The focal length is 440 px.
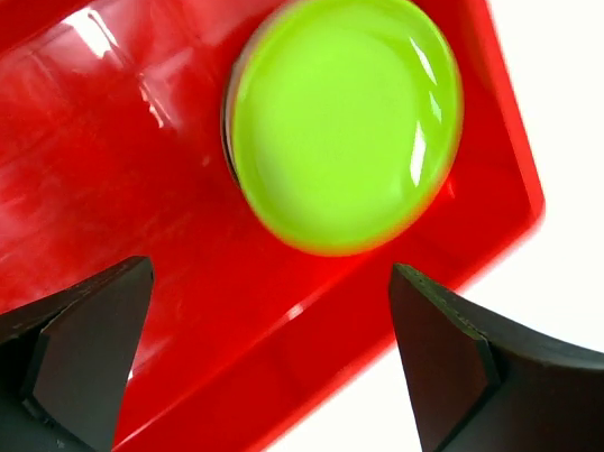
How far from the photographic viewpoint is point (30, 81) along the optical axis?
0.231m

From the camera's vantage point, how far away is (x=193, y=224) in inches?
11.59

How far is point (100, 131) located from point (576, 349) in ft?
0.833

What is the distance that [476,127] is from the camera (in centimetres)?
30.0

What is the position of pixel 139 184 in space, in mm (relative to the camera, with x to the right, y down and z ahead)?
(-102, -26, 272)

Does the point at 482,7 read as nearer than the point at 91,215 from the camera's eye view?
Yes

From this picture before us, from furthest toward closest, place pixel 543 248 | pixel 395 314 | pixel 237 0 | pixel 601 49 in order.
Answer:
1. pixel 543 248
2. pixel 601 49
3. pixel 237 0
4. pixel 395 314

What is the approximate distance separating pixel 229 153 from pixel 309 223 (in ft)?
0.207

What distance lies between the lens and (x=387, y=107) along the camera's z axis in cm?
26.2

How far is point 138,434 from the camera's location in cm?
33.2

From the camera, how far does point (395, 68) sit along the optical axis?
0.839 feet

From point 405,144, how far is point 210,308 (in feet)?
0.584

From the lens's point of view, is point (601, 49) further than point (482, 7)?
Yes

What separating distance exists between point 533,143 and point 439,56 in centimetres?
18.7

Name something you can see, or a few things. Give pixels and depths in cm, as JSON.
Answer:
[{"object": "bin", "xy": [94, 173], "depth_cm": 26.0}, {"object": "green plate", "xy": [340, 132], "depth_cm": 25.6}]

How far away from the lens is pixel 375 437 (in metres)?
0.446

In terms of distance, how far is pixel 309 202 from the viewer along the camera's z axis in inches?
10.35

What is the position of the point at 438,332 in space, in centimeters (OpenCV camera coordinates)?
(3.1, 2.4, 10.2)
